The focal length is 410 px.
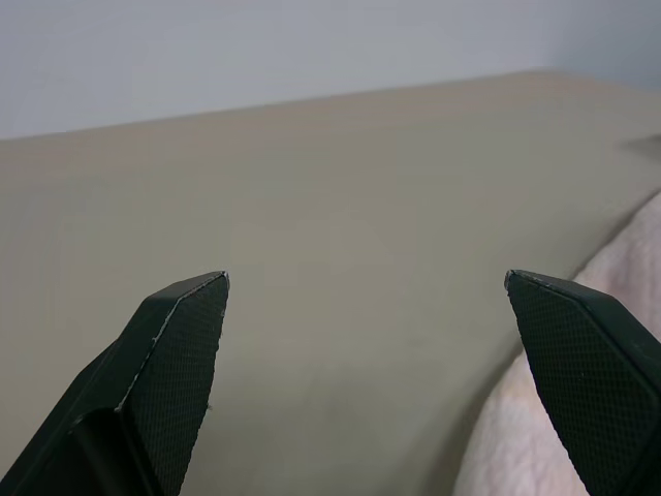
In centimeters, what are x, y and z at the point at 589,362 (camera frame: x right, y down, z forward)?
(4.6, 2.0, 7.1)

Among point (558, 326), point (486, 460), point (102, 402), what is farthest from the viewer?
point (486, 460)

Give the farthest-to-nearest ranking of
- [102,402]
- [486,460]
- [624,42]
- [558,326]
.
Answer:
[624,42] → [486,460] → [558,326] → [102,402]

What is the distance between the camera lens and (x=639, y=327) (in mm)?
69

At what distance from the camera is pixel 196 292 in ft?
0.276

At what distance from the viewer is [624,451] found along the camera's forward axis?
0.063m

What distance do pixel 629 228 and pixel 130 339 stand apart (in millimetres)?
364

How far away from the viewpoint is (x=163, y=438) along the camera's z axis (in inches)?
2.62

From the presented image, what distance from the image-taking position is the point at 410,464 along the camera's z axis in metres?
0.165

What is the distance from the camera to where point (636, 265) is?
0.274 metres

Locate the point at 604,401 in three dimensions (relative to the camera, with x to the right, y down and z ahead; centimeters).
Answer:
(4.6, 2.5, 6.7)

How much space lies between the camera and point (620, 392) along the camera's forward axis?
0.208 ft

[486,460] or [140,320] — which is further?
[486,460]

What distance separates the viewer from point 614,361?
65 mm

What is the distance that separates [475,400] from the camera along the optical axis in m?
0.190

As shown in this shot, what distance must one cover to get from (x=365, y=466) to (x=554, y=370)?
0.348 feet

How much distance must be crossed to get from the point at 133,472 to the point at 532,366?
82 mm

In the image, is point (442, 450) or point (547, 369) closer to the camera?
point (547, 369)

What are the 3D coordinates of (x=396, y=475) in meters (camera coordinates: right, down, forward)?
(0.027, 0.090, 0.161)

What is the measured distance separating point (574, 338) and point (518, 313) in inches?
0.84

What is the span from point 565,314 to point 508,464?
11.5 centimetres

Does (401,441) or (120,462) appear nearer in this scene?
(120,462)
